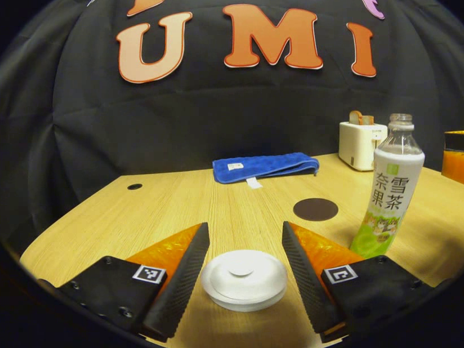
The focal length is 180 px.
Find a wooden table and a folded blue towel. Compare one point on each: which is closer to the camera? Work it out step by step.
Wooden table: at (165, 209), depth ≈ 39.2 cm
Folded blue towel: at (265, 166), depth ≈ 58.7 cm
Comparison: 39.2 < 58.7
Closer to the camera: wooden table
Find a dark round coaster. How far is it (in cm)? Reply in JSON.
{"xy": [315, 209], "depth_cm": 33.9}
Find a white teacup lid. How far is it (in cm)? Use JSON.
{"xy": [244, 280], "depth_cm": 12.4}
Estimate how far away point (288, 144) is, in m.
0.656
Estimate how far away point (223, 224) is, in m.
0.328
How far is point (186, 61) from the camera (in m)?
0.531
